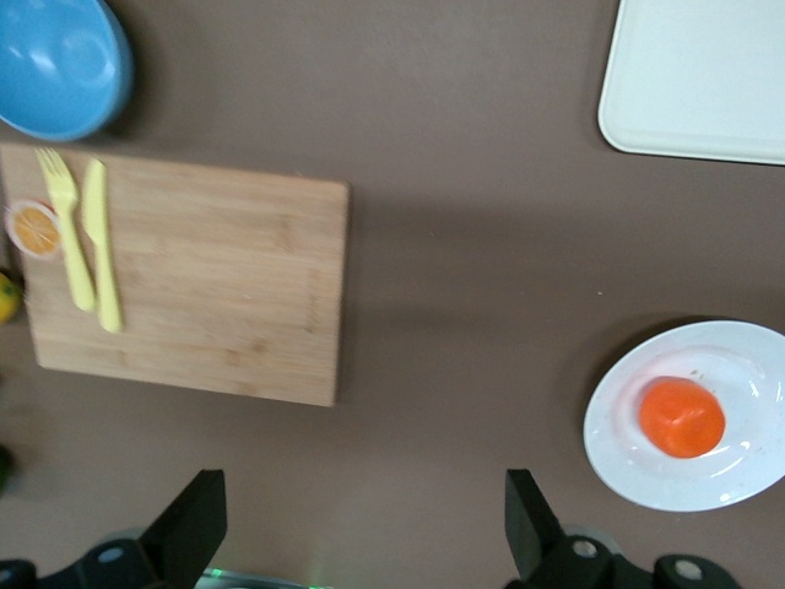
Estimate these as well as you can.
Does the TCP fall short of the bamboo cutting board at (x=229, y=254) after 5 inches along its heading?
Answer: Yes.
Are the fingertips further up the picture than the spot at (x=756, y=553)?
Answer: Yes.
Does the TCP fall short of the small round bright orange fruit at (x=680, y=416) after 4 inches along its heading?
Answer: Yes.
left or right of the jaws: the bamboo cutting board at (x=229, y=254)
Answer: Left.
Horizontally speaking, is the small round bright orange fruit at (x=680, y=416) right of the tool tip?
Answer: Yes.
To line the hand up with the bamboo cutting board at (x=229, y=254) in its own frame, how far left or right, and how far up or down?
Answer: 6.0 inches left, then 3.1 inches up.
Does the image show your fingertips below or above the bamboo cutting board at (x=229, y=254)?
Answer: Below.
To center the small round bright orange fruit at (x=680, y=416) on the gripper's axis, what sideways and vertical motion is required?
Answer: 11.0 inches right, then 2.9 inches down.
